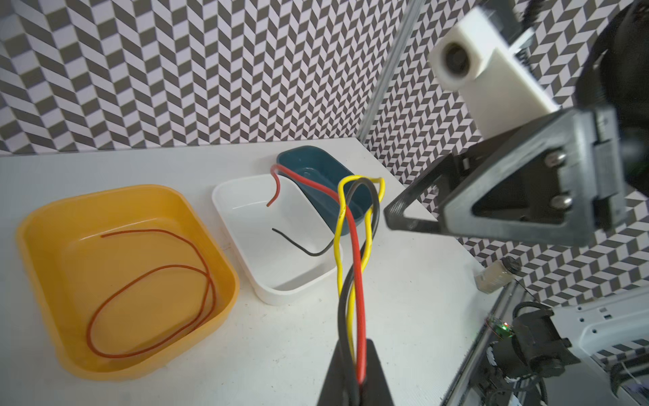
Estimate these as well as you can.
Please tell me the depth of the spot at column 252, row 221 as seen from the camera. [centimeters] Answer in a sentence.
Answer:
The distance from the camera to the spot at column 252, row 221 is 49.5 cm.
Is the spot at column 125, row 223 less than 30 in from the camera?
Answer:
yep
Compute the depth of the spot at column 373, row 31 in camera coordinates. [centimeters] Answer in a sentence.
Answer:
The distance from the camera to the spot at column 373, row 31 is 70.1 cm.
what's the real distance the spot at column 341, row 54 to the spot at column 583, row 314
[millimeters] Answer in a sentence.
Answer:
From the spot at column 341, row 54 to the spot at column 583, row 314 it is 794 mm.
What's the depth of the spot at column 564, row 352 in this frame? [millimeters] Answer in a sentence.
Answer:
In camera coordinates, the spot at column 564, row 352 has a depth of 363 mm.
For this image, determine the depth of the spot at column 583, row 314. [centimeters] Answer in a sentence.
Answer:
The distance between the lens and the spot at column 583, row 314 is 36.3 cm.
